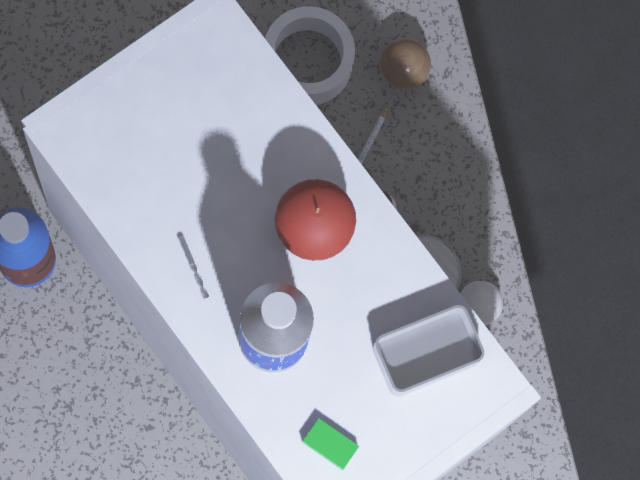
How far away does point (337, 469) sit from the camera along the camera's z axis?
1929 millimetres

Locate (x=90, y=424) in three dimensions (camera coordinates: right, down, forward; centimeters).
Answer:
(-24.8, 19.9, 228.1)

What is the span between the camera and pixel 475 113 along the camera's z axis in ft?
7.795

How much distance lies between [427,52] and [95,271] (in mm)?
440

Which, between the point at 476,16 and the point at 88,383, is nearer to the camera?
the point at 88,383

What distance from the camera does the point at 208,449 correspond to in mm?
2282

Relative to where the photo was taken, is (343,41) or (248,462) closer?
(248,462)

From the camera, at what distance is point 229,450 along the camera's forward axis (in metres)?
2.247

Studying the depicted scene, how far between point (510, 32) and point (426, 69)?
99.1 cm

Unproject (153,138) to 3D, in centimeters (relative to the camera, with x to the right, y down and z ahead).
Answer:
(-15.7, -9.5, 198.4)

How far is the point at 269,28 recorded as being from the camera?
233.4 cm

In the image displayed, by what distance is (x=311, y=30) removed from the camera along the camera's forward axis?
93.88 inches

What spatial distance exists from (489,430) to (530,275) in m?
1.298

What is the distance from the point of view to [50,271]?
2299mm

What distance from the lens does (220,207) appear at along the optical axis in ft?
6.476

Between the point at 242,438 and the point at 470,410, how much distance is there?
8.99 inches

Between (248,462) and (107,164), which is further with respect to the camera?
(248,462)
